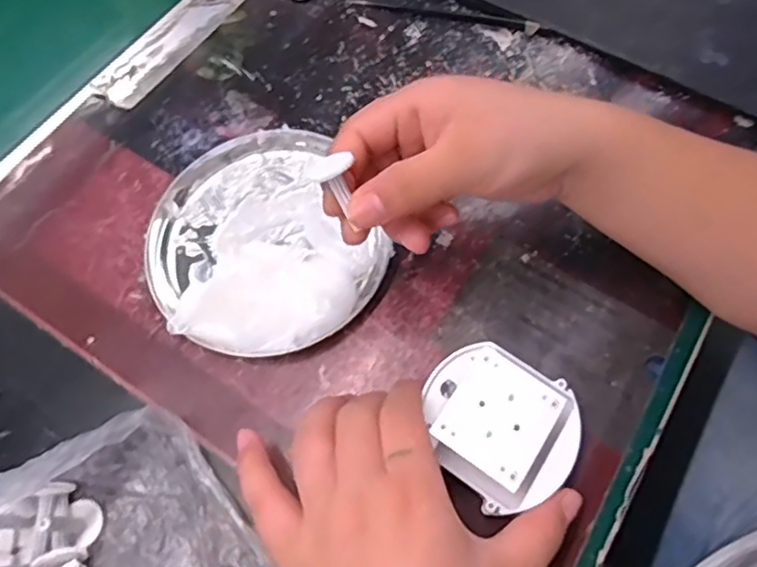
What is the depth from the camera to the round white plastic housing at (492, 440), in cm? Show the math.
Edges: (494, 343), (494, 518)
Real size across the view: about 7.6 cm
Size in pixels = 518 - 343 = 175 px
Focal length: about 640 px
Distance from the camera = focal length * real size / size in pixels = 640 * 7.6 / 175 = 27.8 cm
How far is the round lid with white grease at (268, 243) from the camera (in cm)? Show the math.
Edges: (143, 246), (393, 246)
Real size across the view: about 13.2 cm
Size in pixels = 393 - 143 = 250 px
Distance from the camera = focal length * real size / size in pixels = 640 * 13.2 / 250 = 33.8 cm
